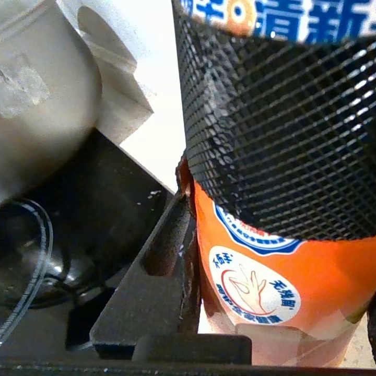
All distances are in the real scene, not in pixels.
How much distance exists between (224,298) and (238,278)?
0.015 metres

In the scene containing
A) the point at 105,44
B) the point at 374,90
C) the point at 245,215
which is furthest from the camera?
the point at 105,44

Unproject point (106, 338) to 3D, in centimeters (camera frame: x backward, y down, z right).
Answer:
(-9.3, 3.9, -2.1)

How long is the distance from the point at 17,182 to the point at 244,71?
284 mm

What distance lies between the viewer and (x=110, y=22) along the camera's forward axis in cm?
36.1

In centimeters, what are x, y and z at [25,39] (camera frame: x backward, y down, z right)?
(-28.2, -11.3, -12.0)

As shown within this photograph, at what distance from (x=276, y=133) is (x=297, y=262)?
1.53 inches

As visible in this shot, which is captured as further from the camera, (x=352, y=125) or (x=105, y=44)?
(x=105, y=44)

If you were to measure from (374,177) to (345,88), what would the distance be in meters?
0.023

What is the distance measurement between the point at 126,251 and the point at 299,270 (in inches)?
6.95

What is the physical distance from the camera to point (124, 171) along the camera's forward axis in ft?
1.032

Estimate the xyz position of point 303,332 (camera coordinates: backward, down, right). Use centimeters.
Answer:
(-10.7, 4.8, 3.8)

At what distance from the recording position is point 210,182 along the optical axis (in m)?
0.092

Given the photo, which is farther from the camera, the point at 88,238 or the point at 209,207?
the point at 88,238

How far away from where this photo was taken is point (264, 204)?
3.25 inches

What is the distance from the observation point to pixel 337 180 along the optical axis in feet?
0.235

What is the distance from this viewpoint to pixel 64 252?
0.268 m

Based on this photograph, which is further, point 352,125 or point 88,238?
point 88,238

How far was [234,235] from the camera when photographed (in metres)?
0.095

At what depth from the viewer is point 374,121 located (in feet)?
0.208

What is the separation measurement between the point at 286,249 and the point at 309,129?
0.117ft

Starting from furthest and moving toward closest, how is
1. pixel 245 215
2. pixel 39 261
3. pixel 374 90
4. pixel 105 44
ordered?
pixel 105 44 → pixel 39 261 → pixel 245 215 → pixel 374 90

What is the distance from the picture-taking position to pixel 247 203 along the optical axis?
0.085 metres
